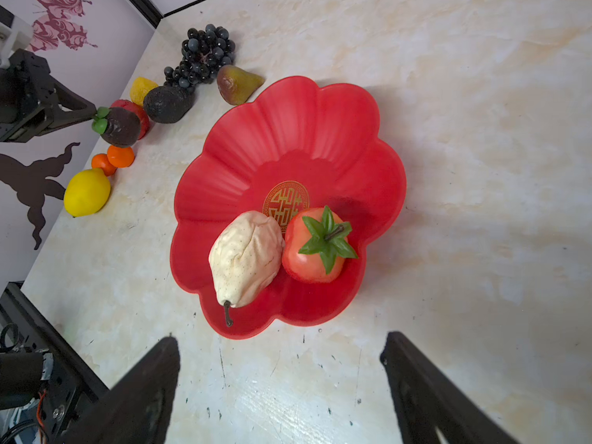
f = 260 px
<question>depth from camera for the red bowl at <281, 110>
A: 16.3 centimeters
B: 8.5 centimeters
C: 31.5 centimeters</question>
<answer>C</answer>
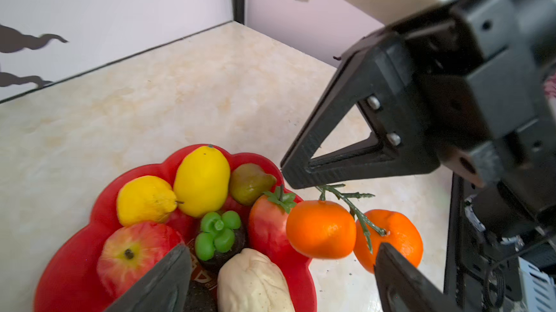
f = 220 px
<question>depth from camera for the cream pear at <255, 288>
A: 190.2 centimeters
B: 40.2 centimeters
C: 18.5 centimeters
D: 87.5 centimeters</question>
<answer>C</answer>
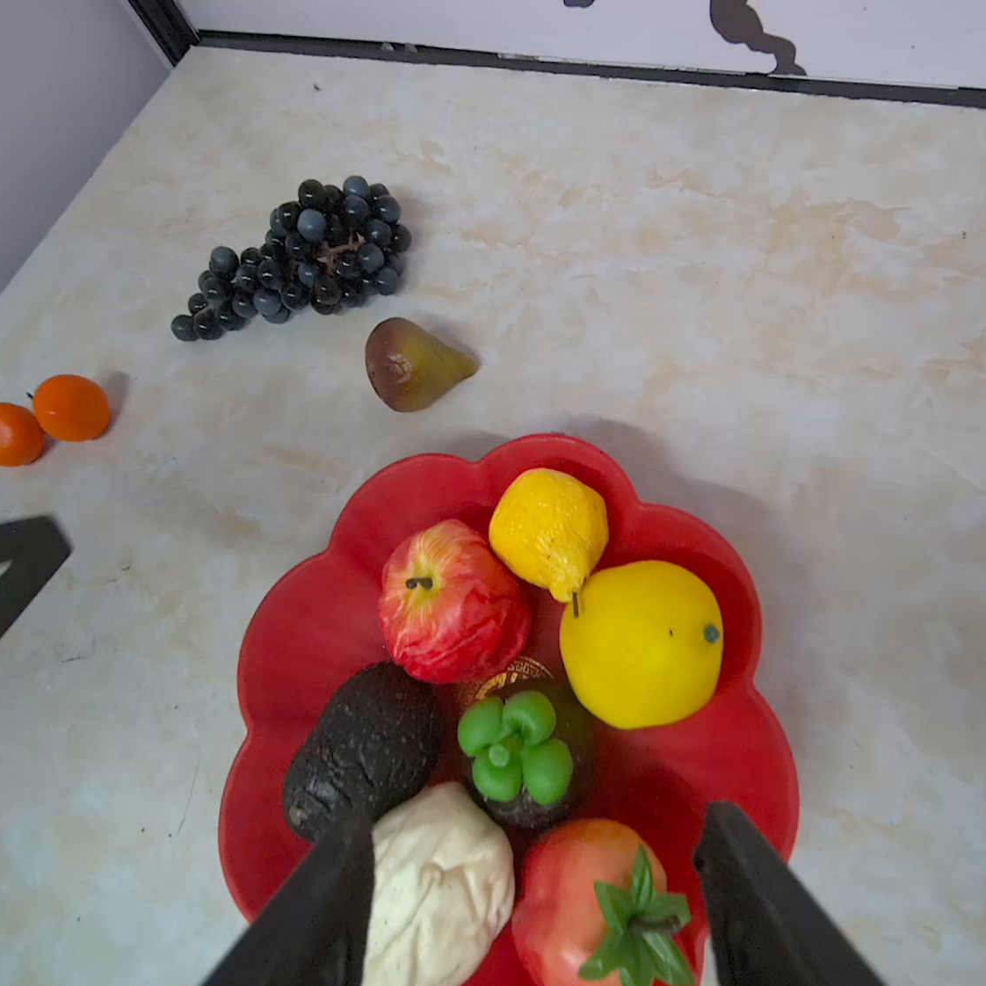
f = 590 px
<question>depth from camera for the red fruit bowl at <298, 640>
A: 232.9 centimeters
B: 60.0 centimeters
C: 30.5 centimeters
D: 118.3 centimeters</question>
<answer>C</answer>
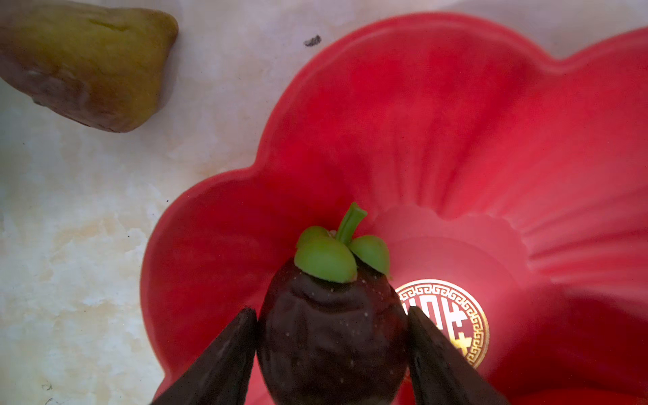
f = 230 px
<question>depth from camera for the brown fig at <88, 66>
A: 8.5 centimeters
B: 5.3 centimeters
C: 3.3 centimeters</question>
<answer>A</answer>
